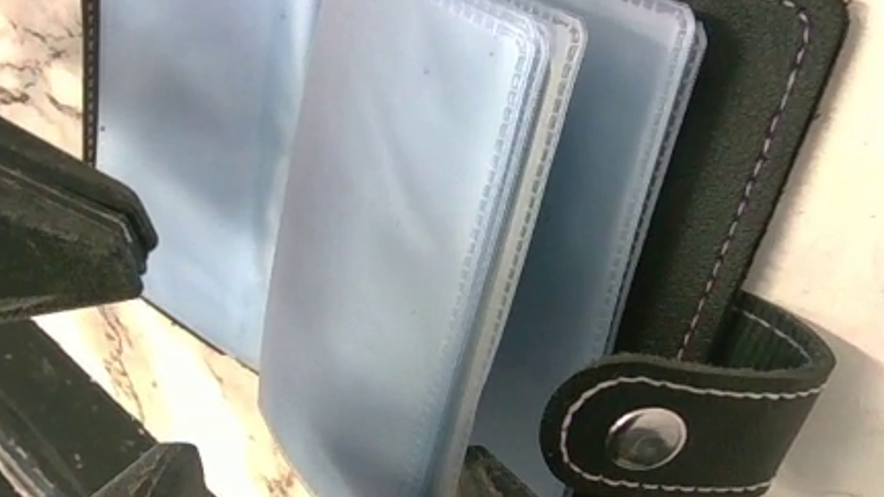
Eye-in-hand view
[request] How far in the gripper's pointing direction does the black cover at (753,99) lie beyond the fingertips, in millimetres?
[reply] 18 millimetres
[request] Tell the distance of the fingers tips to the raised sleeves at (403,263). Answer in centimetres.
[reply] 3.7 centimetres
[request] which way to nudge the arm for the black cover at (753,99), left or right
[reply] right
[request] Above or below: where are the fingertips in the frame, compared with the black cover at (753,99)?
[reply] below
